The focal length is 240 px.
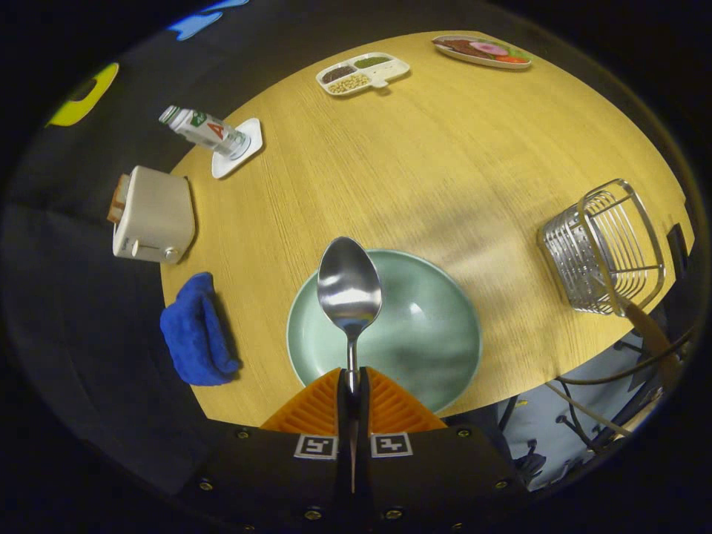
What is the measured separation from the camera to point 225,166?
387mm

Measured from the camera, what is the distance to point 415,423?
76mm

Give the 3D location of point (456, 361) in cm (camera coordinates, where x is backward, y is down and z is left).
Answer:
(-20.4, 10.4, -9.7)

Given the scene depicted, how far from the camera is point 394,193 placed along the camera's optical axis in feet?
0.86

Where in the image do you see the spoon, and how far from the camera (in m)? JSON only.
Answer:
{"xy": [349, 289], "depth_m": 0.144}

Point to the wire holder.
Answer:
[601,248]

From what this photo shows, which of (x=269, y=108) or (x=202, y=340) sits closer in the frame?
(x=202, y=340)

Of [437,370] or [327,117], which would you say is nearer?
[437,370]

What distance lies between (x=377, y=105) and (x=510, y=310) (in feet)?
1.18

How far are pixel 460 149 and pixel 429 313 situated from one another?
217mm

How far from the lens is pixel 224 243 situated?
14.17 inches

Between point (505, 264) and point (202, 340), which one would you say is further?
point (202, 340)

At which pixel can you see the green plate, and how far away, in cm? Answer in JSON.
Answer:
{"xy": [423, 326], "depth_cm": 22.6}

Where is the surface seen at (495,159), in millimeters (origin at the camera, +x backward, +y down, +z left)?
(-217, -142, -157)

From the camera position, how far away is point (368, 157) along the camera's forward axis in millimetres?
280

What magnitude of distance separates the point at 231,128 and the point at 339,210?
11.73 inches

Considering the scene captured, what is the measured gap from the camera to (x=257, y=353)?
0.31 meters

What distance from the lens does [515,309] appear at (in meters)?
0.20

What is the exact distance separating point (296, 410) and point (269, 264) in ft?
0.84

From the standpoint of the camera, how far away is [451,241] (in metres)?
0.23
